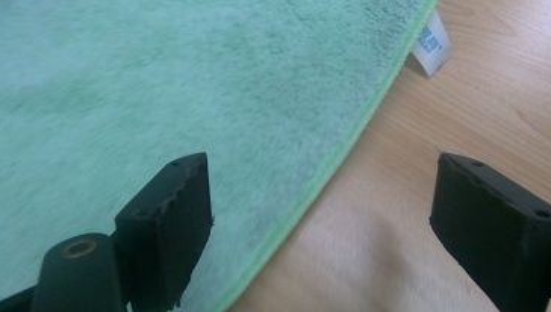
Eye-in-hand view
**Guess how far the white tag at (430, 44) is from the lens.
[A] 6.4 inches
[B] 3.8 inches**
A

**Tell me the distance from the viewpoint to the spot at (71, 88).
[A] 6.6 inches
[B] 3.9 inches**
A

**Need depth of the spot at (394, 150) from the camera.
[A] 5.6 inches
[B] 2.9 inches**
A

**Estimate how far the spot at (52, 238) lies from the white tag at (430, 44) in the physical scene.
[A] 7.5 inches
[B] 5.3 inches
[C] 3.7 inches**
A

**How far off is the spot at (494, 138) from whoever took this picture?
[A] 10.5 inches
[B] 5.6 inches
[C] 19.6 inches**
B

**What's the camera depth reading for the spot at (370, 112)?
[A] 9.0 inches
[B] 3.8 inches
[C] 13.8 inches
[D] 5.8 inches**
D

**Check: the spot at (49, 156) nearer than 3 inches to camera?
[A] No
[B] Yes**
A

